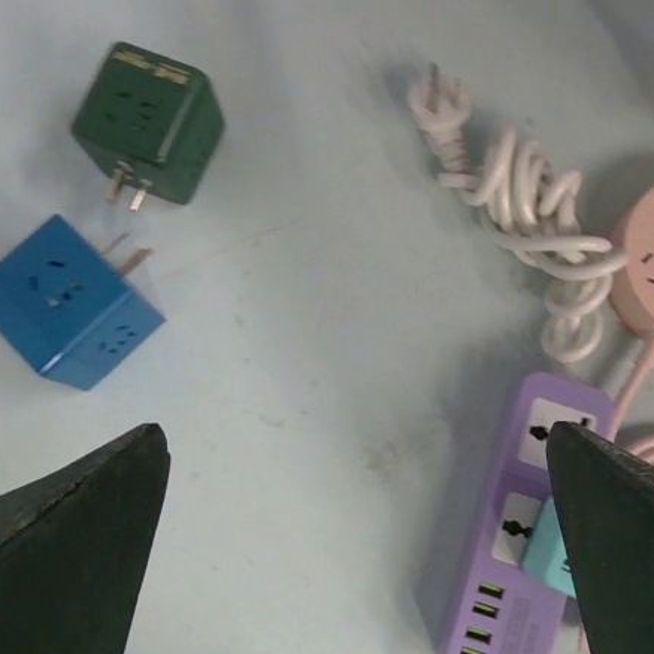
Question: Seen from the camera, which direction should I sweep my arm to get from the blue cube located at (66, 303) over to the purple power strip located at (521, 575): left or right?
Answer: Right.

Question: If you scanned the image starting at its right edge, which would you reach last, the purple power strip located at (521, 575) or the blue cube located at (66, 303)?
Answer: The blue cube.

